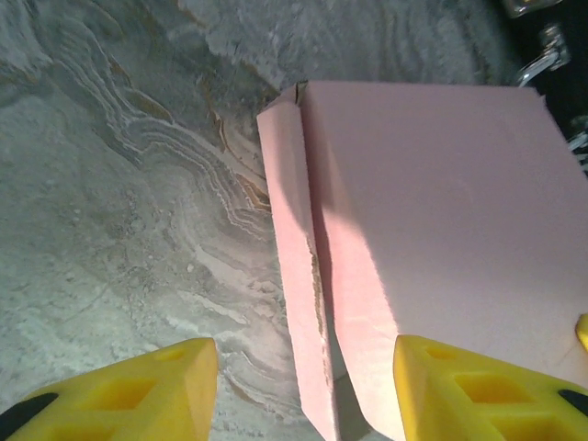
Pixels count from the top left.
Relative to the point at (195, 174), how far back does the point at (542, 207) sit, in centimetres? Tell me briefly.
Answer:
Looks like 5.5 centimeters.
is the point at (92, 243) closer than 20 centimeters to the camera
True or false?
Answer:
True
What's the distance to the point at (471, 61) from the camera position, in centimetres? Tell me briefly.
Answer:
Around 24.0 centimeters.
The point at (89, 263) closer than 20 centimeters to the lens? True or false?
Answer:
True
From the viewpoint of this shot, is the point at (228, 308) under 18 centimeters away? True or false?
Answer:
True
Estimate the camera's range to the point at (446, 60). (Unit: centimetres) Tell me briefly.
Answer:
Maybe 22.2 centimeters.
